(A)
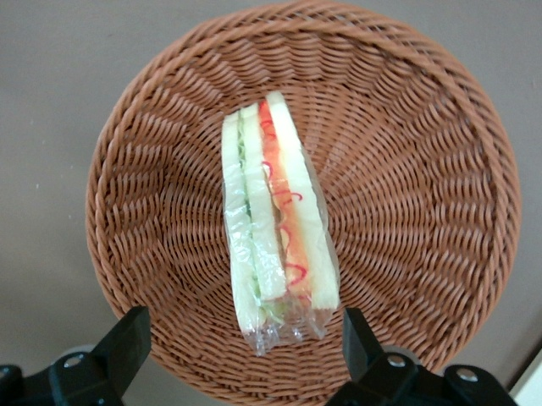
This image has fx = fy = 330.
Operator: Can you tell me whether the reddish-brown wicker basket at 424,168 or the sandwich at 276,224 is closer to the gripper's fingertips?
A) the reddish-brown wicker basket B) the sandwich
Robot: B) the sandwich
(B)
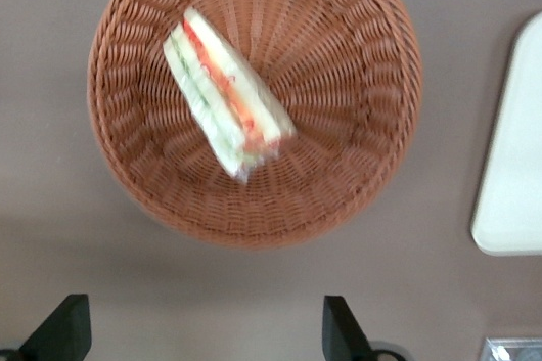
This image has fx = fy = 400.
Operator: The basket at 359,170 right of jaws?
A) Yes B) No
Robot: A) Yes
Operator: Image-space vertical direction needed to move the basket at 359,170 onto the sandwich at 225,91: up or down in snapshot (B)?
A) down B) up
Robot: B) up
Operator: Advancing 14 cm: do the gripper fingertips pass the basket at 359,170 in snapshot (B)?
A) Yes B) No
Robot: B) No
